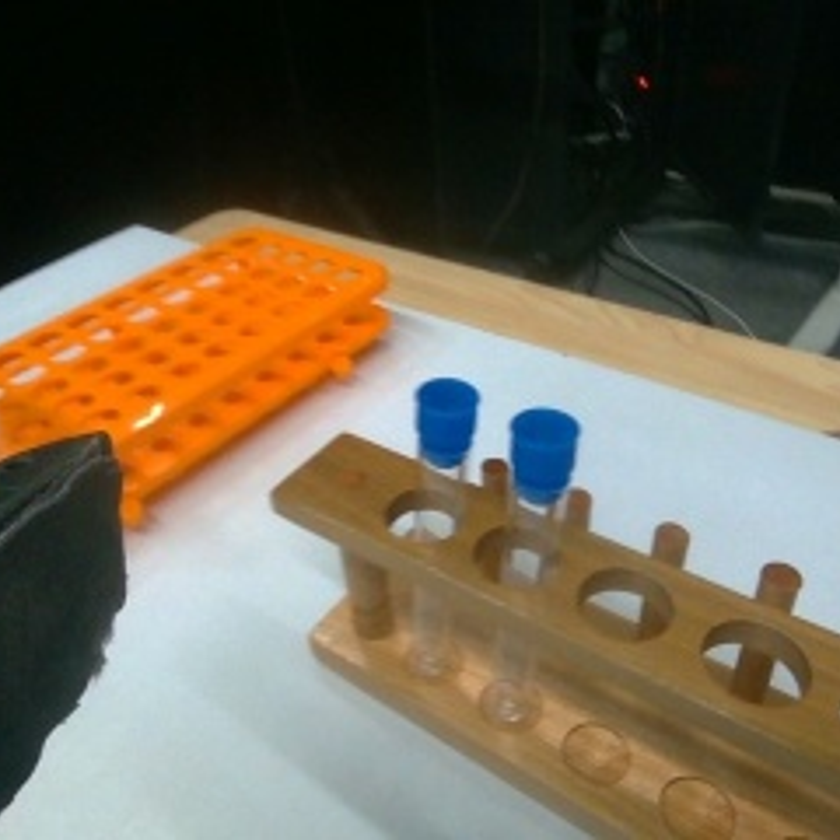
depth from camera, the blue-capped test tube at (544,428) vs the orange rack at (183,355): closer
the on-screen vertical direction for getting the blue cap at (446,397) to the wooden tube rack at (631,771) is down
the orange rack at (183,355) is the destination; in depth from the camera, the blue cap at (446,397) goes farther
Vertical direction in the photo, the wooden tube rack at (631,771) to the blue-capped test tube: up.
